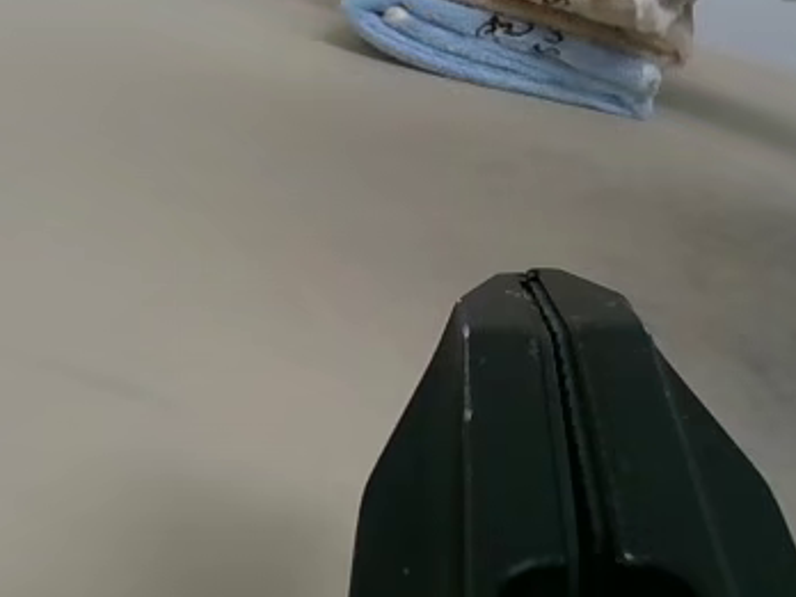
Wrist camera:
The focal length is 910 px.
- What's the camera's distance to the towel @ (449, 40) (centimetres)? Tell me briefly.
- Measured from the camera, the towel @ (449, 40) is 42.8 centimetres away.
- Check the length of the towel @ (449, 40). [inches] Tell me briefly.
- The span of the towel @ (449, 40) along its longest direction is 6.1 inches.
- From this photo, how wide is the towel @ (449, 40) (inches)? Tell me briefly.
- The physical width of the towel @ (449, 40) comes out to 1.3 inches.
